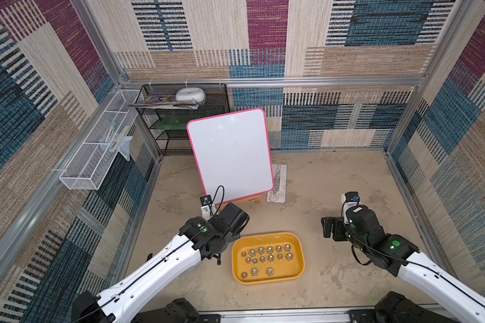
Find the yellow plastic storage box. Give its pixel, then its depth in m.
(270, 257), 0.878 m
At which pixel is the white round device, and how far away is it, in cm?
(194, 95), 90.1 cm
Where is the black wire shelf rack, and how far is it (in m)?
(167, 109), 0.816 m
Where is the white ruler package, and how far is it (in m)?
(277, 194), 1.056 m
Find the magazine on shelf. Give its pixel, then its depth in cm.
(154, 102), 92.5 cm
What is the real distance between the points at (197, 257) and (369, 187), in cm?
85.4
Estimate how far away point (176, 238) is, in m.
0.504
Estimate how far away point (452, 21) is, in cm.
79.9
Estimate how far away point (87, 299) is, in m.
0.407
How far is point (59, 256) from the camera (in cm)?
67.2
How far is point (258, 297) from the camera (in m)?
0.811
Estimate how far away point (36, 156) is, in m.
0.604
